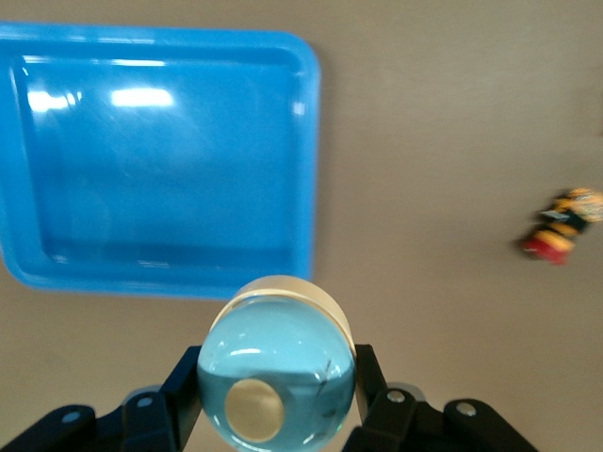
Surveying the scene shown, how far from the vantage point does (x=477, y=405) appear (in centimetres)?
10.3

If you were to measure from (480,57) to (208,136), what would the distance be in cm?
27.7

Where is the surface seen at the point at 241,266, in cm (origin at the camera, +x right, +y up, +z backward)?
(-7.0, -4.4, -41.2)

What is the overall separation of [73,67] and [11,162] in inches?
4.72

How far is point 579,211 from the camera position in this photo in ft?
1.17

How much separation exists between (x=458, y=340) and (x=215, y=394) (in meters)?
0.38

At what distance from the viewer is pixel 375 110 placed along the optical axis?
363 mm

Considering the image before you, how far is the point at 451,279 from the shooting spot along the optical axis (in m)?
0.41

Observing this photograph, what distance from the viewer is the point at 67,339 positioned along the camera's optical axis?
17.82 inches

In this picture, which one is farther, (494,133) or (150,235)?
(150,235)

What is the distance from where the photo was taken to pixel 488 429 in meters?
0.09

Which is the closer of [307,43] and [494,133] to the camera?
[307,43]

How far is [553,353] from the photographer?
1.416ft

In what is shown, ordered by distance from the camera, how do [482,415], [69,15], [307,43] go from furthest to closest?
[69,15], [307,43], [482,415]

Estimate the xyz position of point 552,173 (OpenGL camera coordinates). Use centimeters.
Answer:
(25.7, 5.6, -37.4)

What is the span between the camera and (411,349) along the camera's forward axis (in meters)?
0.44

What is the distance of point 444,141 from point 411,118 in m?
0.04

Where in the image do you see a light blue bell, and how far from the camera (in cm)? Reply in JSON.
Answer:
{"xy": [275, 377], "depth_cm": 11.6}
